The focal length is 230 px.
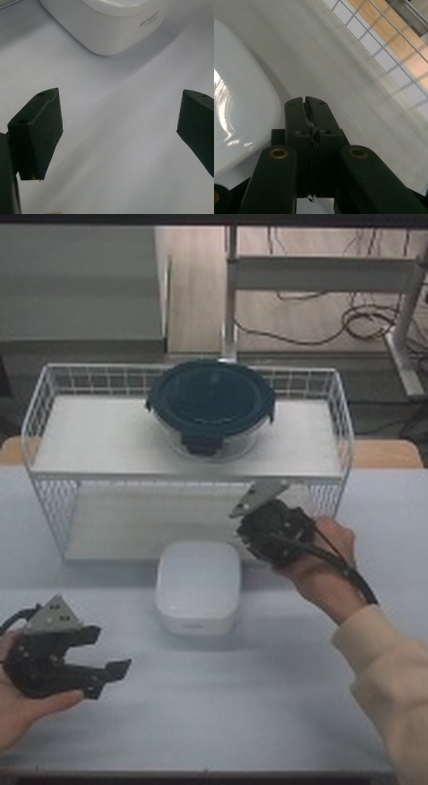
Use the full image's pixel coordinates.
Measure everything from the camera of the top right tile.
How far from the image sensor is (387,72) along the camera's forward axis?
11.12 inches

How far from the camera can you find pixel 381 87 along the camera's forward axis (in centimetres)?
27.1

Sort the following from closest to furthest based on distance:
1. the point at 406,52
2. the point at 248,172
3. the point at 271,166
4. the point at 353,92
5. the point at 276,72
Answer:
the point at 271,166
the point at 248,172
the point at 276,72
the point at 353,92
the point at 406,52

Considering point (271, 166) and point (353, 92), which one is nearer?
point (271, 166)

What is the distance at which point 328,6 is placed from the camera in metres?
0.284

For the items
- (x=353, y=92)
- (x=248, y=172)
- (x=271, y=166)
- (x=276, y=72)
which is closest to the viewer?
(x=271, y=166)

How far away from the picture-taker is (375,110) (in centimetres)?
25.6

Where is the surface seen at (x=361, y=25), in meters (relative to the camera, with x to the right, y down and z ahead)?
(0.048, -0.099, 0.287)

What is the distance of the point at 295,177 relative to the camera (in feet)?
0.203

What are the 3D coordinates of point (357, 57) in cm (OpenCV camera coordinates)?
(4.0, -5.8, 27.2)

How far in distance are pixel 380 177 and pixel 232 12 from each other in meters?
0.224

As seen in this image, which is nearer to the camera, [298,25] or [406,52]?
[298,25]

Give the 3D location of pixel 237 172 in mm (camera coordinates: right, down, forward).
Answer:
(-70, 56, 185)

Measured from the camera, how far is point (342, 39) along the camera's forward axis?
0.892 feet

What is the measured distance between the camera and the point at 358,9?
27.9 centimetres

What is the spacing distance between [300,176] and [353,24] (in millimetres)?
244

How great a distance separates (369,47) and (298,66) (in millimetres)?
100

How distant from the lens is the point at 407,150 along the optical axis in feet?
0.835

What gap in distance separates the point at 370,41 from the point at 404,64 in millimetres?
47

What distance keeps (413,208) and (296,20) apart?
9.34 inches

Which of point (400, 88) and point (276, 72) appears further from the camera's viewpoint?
point (400, 88)

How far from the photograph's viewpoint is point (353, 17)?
28.2 centimetres

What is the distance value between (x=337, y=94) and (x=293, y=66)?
5.4 centimetres
